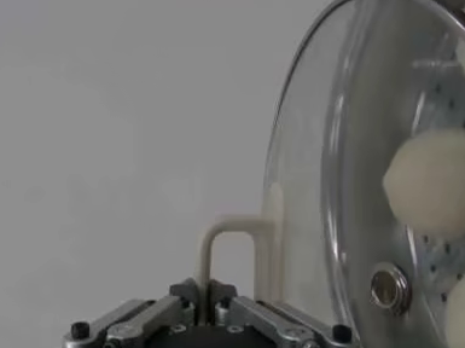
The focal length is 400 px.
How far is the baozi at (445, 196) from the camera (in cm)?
24.7
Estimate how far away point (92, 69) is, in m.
0.513
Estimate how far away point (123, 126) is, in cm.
51.9
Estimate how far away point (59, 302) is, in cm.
52.8
